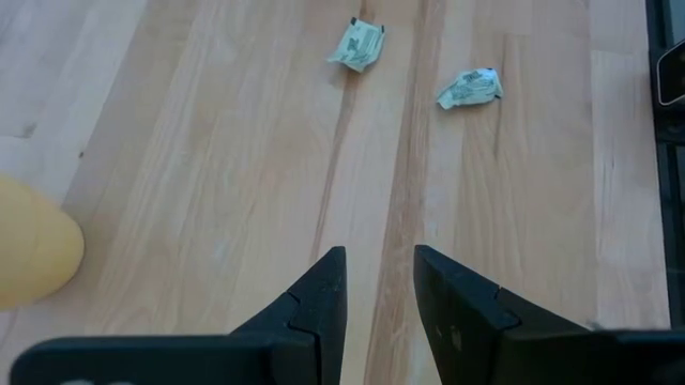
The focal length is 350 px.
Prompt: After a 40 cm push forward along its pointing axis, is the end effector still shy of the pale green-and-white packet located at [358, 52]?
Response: no

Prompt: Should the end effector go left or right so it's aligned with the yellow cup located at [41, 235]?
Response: Left.

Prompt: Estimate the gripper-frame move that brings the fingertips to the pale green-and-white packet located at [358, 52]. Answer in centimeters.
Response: The fingertips will meet the pale green-and-white packet located at [358, 52] after a gripper-frame move of 0.1 cm left, 6.9 cm up and 20.2 cm forward.

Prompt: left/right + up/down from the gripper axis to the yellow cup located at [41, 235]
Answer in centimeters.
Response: The sideways and vertical offset from the gripper's axis to the yellow cup located at [41, 235] is 18.4 cm left and 3.3 cm down.

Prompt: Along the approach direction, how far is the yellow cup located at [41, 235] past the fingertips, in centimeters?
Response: The yellow cup located at [41, 235] is 7.9 cm ahead.

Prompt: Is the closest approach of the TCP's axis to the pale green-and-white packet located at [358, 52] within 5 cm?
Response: no

